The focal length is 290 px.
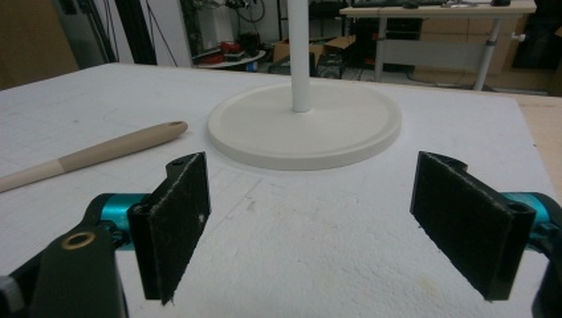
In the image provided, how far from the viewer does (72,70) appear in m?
1.730

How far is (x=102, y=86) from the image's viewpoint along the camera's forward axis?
505 mm

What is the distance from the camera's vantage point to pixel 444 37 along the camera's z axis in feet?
6.682

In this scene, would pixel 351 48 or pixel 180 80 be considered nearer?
pixel 180 80

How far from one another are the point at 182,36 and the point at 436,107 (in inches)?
100.86

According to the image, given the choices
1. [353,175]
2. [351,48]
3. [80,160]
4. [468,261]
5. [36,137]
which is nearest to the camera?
[468,261]

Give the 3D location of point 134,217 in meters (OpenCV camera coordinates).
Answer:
(-0.032, 0.013, 0.063)

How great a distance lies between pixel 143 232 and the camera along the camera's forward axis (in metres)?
0.064

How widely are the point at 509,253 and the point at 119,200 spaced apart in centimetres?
9.6

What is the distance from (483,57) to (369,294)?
1863 millimetres

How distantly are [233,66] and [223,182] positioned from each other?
2904mm

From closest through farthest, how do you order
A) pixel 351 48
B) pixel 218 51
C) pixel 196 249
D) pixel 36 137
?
pixel 196 249 → pixel 36 137 → pixel 351 48 → pixel 218 51

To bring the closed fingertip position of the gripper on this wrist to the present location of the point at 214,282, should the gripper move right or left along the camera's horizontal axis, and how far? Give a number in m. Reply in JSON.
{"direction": "left", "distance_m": 0.045}

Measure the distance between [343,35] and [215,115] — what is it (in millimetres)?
2963

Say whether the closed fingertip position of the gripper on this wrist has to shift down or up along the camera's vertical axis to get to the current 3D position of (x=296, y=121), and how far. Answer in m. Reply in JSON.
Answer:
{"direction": "up", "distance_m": 0.044}

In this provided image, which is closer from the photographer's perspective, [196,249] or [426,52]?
[196,249]

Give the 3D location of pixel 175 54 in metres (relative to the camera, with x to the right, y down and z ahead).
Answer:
(-0.898, -0.880, 2.443)

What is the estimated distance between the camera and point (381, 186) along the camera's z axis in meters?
0.214

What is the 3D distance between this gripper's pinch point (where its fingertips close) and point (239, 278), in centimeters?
7.8

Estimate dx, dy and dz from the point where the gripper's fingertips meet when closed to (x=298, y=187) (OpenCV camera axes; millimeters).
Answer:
(5, 16, 107)

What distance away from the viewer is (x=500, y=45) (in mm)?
1998

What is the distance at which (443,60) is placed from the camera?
1714 millimetres

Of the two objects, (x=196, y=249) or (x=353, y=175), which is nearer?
(x=196, y=249)

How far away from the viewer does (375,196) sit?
0.668ft

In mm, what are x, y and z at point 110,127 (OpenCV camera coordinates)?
(-204, -36, 343)

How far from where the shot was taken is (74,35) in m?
2.016

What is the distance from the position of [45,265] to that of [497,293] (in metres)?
0.097
